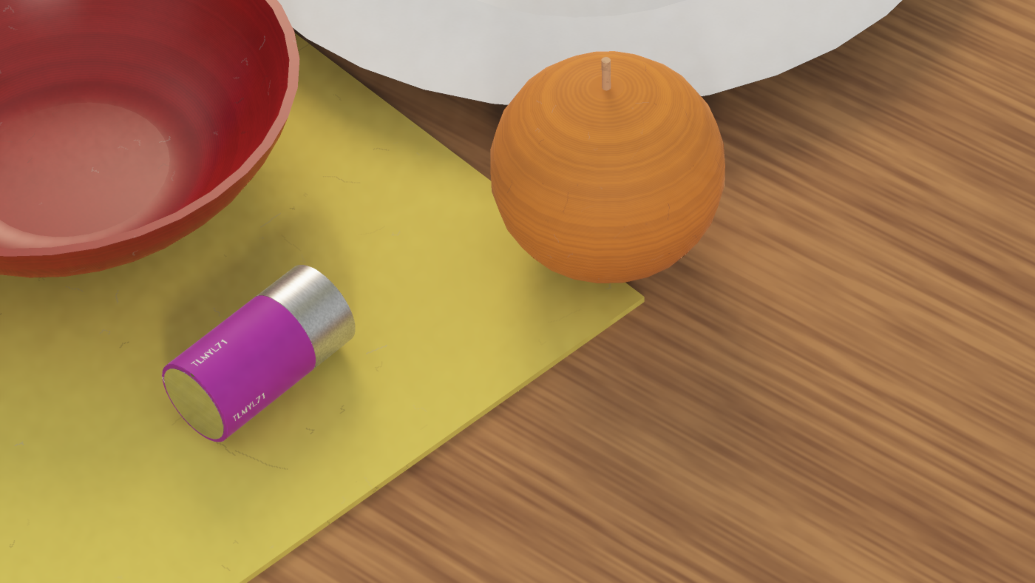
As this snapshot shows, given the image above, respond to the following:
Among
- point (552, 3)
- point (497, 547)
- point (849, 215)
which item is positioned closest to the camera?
point (497, 547)

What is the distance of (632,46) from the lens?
34.27 inches

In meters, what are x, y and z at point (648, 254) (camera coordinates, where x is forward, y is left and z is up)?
(0.786, -0.036, 0.010)

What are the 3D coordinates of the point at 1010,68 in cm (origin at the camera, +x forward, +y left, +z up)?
(87.7, -15.3, 6.9)

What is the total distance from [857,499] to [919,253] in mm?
95

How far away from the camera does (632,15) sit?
88.9 cm

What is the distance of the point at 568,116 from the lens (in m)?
0.778

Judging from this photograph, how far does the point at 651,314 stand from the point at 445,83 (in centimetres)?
10.2

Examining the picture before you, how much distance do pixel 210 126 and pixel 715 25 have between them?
0.521ft

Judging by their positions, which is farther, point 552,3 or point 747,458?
point 552,3

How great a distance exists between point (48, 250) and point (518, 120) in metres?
0.135

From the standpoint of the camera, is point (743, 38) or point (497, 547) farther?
point (743, 38)

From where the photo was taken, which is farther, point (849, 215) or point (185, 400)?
point (849, 215)

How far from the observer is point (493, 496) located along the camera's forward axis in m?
0.767

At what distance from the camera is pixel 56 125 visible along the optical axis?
2.835ft

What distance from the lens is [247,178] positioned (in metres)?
0.801

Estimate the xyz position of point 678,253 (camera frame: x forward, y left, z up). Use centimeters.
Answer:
(79.4, -4.5, 1.1)

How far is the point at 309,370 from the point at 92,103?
137 millimetres

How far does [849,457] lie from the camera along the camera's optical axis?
772mm

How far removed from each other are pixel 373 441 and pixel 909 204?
0.588 feet

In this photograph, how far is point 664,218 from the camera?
2.559 feet

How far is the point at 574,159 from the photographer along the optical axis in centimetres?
77.4

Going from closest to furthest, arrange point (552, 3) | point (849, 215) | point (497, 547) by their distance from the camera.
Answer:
point (497, 547) < point (849, 215) < point (552, 3)
